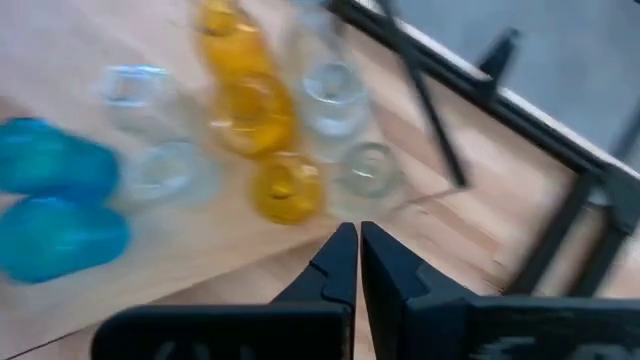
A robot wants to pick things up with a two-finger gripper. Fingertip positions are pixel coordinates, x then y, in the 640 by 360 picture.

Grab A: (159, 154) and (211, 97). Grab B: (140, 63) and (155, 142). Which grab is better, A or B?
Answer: B

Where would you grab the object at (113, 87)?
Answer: [[125, 129], [173, 71]]

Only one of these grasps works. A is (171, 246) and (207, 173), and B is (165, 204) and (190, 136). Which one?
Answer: B

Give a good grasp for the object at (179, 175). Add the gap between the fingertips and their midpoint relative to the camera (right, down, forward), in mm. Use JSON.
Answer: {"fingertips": [[155, 203], [196, 134]], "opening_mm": 70, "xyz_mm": [-134, -10, 289]}

